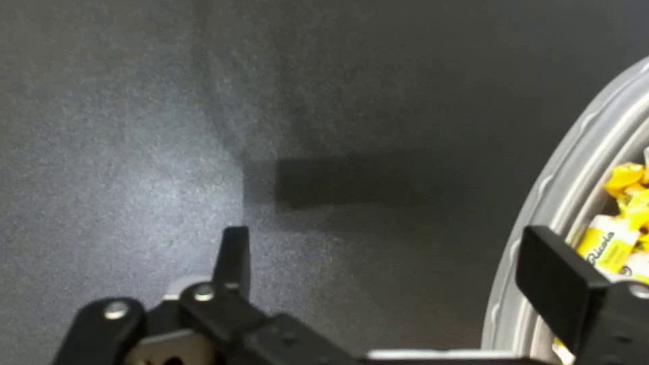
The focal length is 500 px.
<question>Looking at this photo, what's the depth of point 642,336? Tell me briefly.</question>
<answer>The distance from the camera to point 642,336 is 96 millimeters.</answer>
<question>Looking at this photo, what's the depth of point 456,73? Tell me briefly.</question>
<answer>The distance from the camera to point 456,73 is 202 millimeters.</answer>
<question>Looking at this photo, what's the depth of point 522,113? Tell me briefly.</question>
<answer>The distance from the camera to point 522,113 is 205 millimeters.</answer>
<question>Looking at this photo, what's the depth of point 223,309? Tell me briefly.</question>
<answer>The distance from the camera to point 223,309 is 108 millimeters.</answer>
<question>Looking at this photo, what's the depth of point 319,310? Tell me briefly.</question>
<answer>The distance from the camera to point 319,310 is 215 millimeters.</answer>
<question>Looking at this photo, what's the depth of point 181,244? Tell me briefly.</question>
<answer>The distance from the camera to point 181,244 is 209 millimeters.</answer>
